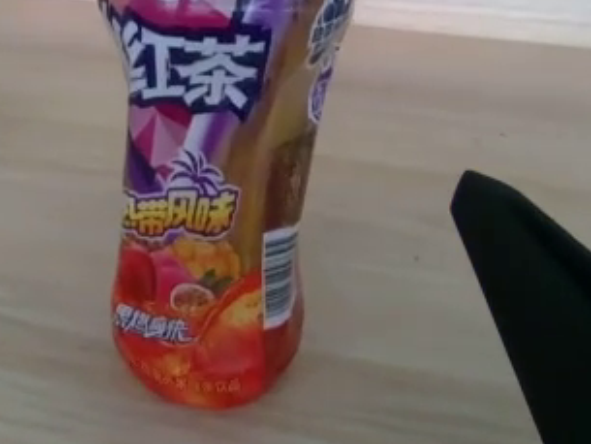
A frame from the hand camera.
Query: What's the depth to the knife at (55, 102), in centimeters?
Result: There isn't a knife in this view.
Query: Tell me the distance between the camera and pixel (489, 441). Give it in centimeters.
Result: 23.6 cm
Query: which of the bottle at (216, 163) and pixel (460, 326) does the camera see from farther away
Result: Pixel (460, 326)
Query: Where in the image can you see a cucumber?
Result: There isn't a cucumber in this view.
